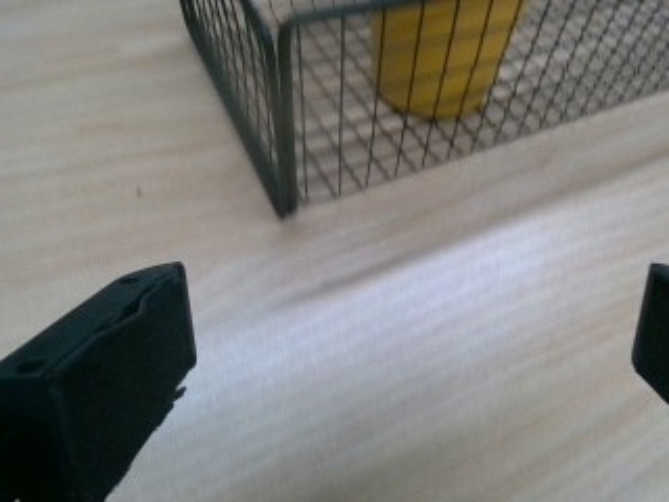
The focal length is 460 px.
In the real scene, pixel (x=527, y=210) and pixel (x=592, y=480) are separated by 10.4cm, point to point.
Of pixel (x=592, y=480) and pixel (x=527, y=210), the camera is closer to pixel (x=592, y=480).
Straight-line distance, pixel (x=448, y=36) to pixel (x=638, y=116): 12.2cm.
For pixel (x=448, y=36) versus pixel (x=638, y=116), closer to the camera is pixel (x=448, y=36).
Measured from the camera, the closer of pixel (x=371, y=348) and pixel (x=598, y=59) is pixel (x=371, y=348).
A straight line from pixel (x=371, y=348) to pixel (x=598, y=59) would be 22.3cm long.
Measured from the camera, pixel (x=381, y=122) is 21.5cm away.
